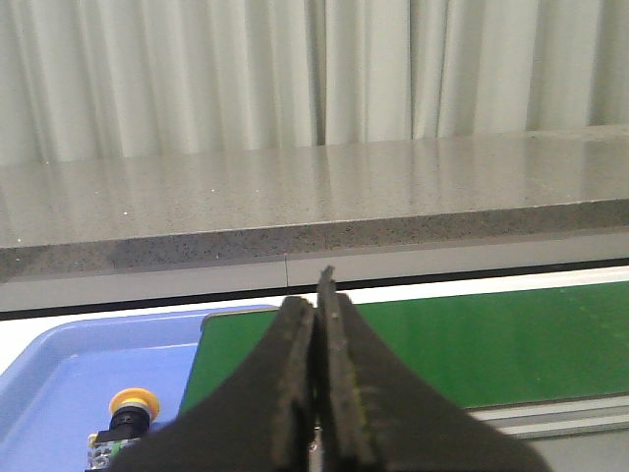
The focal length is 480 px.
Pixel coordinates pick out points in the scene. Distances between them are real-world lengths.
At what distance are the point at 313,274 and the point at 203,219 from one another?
159mm

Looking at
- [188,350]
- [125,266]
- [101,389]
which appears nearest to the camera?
[101,389]

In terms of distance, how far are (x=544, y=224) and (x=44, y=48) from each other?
1027 mm

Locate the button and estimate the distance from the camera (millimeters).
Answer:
(131, 414), 376 millimeters

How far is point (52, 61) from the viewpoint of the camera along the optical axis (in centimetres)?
104.7

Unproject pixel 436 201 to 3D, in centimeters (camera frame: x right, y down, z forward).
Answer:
(16.5, -2.1, 65.7)

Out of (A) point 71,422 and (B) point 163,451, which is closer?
(B) point 163,451

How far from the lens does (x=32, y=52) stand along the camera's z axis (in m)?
1.039

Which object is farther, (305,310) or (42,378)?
(42,378)

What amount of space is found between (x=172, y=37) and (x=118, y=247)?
636mm

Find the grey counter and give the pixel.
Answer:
(314, 196)

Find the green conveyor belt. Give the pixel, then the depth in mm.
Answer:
[471, 344], 372 mm

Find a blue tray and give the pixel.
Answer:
[60, 383]

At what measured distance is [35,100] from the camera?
3.527 ft

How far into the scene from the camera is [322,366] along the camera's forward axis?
0.332ft

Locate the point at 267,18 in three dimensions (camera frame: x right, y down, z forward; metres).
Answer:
(-0.103, -0.429, 1.055)

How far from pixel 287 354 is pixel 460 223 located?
1.835ft

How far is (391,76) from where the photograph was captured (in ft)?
3.634

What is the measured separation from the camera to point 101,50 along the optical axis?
41.40 inches

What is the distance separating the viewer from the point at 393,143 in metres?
1.135

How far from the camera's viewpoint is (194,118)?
1100mm
